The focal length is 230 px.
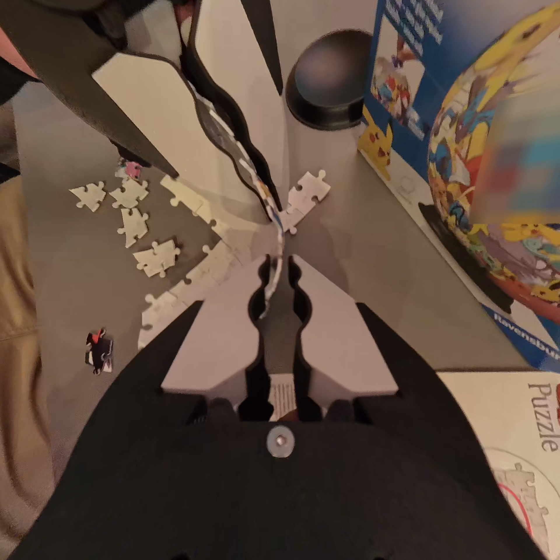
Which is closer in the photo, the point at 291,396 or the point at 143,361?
the point at 143,361

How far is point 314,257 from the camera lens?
0.611 feet

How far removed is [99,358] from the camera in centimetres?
20.8

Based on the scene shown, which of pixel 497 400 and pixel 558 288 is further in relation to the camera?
pixel 497 400

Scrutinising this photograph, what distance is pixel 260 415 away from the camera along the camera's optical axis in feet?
0.575

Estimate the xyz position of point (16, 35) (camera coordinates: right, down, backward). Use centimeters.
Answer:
(-8.3, -7.7, -7.4)

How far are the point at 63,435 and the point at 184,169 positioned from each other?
0.259 metres

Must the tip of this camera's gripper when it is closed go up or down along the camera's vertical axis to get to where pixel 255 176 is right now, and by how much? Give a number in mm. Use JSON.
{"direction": "up", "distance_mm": 37}

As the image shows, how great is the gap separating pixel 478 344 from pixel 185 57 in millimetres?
229

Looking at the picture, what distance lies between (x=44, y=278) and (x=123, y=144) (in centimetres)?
23.6

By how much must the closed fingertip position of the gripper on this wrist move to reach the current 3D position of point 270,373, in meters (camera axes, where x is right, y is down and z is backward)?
(-0.008, 0.086, -0.026)

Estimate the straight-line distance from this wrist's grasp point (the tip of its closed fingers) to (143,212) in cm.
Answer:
16.0

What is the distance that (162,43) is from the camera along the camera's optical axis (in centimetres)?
10.0

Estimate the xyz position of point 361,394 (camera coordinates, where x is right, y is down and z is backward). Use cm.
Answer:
(2.2, 3.1, -6.3)

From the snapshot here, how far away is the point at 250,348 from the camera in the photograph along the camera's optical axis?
7.5 cm

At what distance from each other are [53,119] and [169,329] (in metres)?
0.361

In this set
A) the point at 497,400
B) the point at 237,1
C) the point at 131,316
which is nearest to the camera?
the point at 237,1

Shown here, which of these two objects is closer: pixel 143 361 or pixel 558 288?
pixel 143 361

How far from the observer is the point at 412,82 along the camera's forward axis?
0.108 m

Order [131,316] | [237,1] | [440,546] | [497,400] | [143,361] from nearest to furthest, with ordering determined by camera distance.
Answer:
[440,546]
[143,361]
[237,1]
[497,400]
[131,316]

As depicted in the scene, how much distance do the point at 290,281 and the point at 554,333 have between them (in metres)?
0.131

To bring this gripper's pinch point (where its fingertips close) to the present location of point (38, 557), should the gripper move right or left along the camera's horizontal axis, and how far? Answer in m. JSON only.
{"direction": "left", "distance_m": 0.040}

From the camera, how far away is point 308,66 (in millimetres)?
198

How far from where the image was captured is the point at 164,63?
0.297 ft

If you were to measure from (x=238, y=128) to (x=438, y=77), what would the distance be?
8.8cm

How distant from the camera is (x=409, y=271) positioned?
0.169m

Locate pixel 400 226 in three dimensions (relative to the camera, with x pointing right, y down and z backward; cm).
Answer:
(9.0, -4.0, -17.6)
